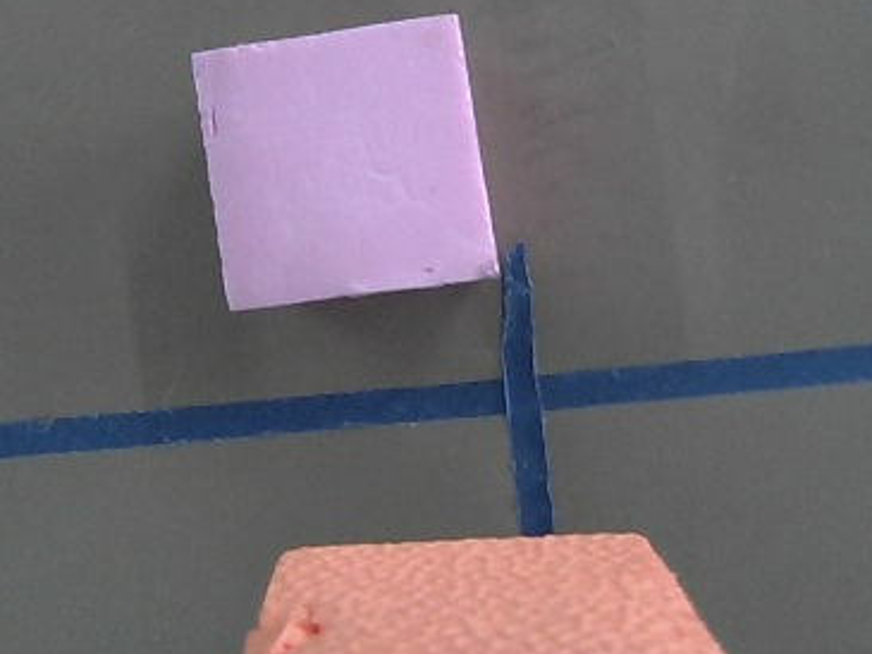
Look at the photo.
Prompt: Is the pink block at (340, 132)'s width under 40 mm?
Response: No

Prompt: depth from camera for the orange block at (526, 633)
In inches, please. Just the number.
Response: 5.0

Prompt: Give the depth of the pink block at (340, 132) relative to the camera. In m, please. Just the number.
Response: 0.253

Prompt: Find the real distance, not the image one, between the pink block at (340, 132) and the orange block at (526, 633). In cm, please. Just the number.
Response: 14.2

